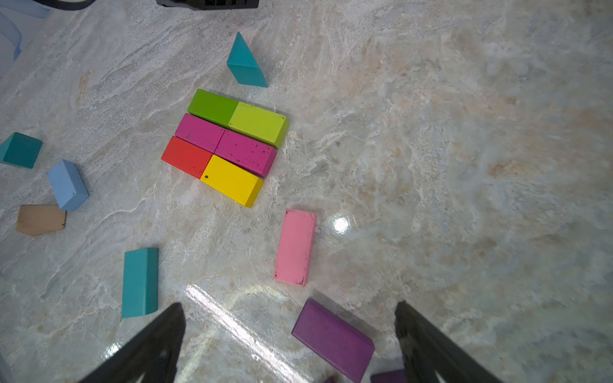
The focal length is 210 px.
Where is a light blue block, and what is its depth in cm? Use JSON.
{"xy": [71, 193], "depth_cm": 26.3}
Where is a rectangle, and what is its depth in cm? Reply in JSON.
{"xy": [230, 180], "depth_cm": 22.0}
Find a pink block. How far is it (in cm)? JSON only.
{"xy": [292, 254], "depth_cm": 19.0}
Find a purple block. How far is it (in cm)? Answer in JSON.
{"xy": [326, 334], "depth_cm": 17.1}
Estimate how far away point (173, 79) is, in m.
0.290
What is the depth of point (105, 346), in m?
0.224
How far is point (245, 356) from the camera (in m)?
0.193
